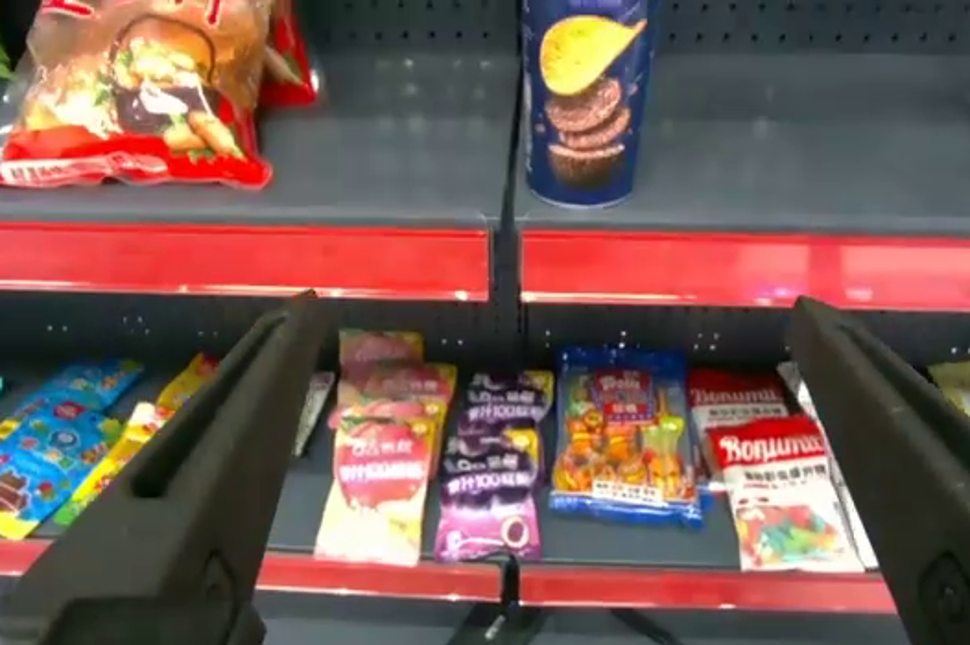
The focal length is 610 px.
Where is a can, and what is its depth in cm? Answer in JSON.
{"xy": [585, 35], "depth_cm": 29.2}
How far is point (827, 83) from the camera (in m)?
0.492
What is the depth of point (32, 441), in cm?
73.9
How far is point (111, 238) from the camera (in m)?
0.358
